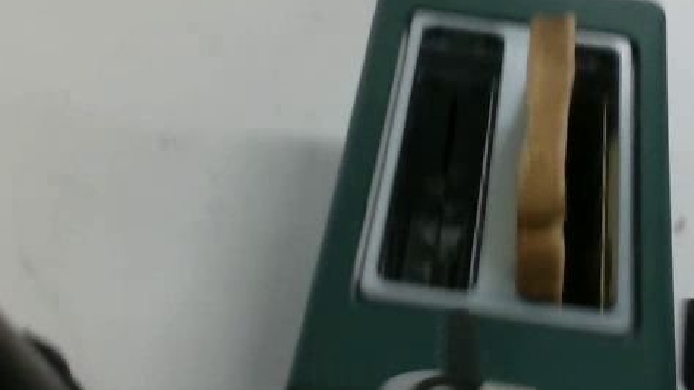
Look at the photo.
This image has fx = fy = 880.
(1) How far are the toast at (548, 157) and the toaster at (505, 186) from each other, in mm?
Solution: About 50 millimetres
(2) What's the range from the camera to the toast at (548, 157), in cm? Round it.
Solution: About 27 centimetres
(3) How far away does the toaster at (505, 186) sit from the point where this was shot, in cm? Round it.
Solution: About 32 centimetres
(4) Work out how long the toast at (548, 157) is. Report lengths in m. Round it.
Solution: About 0.10 metres
